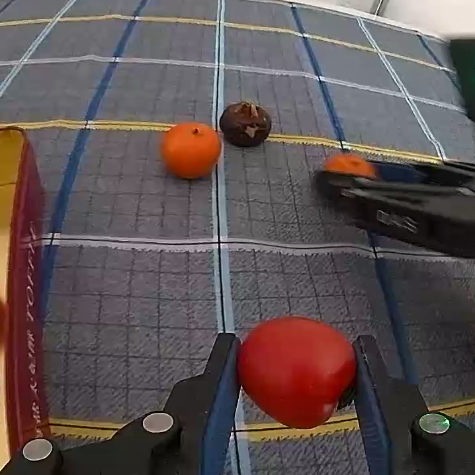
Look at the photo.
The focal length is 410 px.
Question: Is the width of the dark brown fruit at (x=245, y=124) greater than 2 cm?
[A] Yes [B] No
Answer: [A]

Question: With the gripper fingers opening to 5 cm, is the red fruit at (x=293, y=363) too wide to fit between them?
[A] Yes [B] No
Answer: [B]

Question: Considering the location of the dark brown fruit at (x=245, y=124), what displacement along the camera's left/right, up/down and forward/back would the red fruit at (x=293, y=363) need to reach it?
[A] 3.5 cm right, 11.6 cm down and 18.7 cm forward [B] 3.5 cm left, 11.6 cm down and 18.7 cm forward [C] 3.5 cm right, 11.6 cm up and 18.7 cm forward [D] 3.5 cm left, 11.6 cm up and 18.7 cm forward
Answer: [D]

